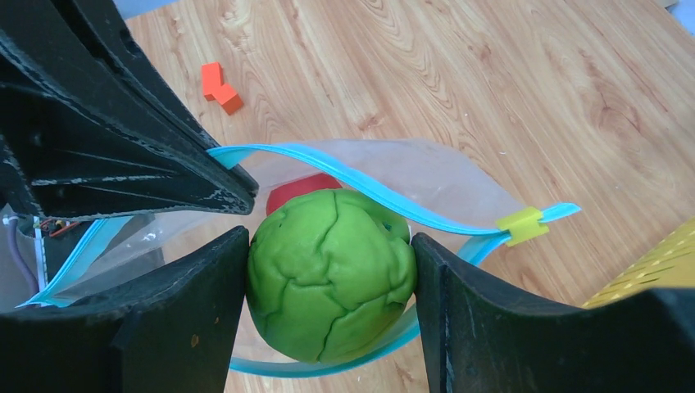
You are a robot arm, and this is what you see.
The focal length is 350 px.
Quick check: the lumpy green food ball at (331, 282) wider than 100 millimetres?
no
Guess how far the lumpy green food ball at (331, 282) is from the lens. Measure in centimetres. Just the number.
11.3
